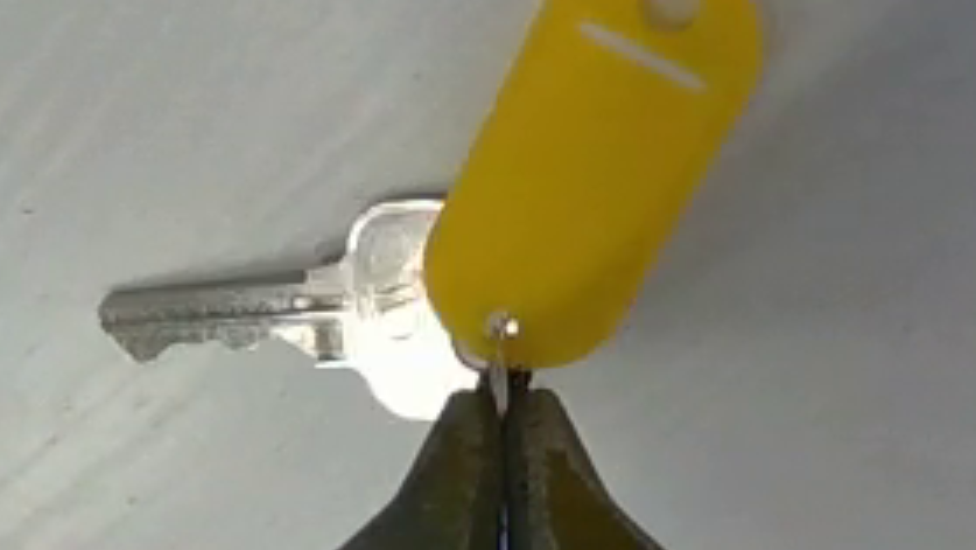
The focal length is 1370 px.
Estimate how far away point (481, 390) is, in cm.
14.2
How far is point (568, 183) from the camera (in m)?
0.139
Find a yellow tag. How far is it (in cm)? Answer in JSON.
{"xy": [631, 82], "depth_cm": 13.4}
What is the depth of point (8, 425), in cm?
17.6
